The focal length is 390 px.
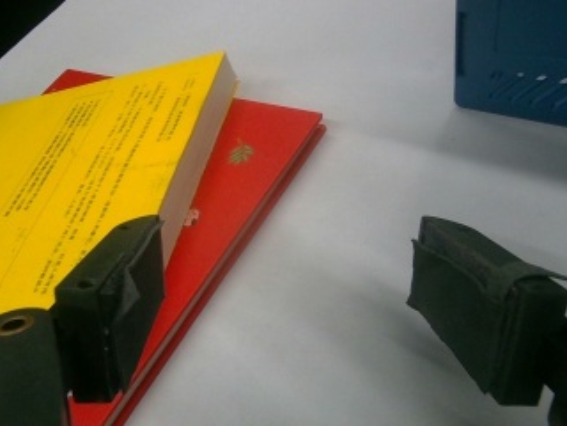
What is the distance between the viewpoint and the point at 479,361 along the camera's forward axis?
7.5 centimetres

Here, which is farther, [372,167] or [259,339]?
[372,167]

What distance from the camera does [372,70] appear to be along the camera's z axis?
19.0 centimetres

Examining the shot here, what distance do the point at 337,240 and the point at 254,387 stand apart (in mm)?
59

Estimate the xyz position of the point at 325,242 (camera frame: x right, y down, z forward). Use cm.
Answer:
(1.5, 1.1, 14.7)

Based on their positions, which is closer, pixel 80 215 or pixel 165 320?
pixel 165 320

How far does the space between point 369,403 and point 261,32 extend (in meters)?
0.217

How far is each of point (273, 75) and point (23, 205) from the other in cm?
15.0

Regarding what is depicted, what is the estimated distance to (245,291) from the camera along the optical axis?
0.146 m

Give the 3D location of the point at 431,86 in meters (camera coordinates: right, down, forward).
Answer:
(0.063, -0.055, 0.171)

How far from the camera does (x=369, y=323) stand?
0.125m

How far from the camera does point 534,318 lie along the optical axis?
0.216 feet

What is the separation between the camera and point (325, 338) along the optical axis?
0.127 meters

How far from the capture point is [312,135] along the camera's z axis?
176mm

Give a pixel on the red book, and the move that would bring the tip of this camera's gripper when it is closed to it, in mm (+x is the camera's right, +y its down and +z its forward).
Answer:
(250, 169), offset (-14, -25, 54)

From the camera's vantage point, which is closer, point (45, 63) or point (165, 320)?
point (165, 320)

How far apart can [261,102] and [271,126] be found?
3.6cm

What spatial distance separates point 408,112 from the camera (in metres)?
0.168
